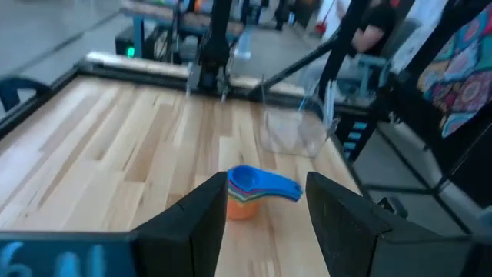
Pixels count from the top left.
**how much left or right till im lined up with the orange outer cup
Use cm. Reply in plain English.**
It's 2.1 centimetres left.

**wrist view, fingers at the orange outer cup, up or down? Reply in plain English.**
Move down in the image.

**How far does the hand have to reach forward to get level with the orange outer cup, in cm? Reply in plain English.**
Looks like 25.8 centimetres.

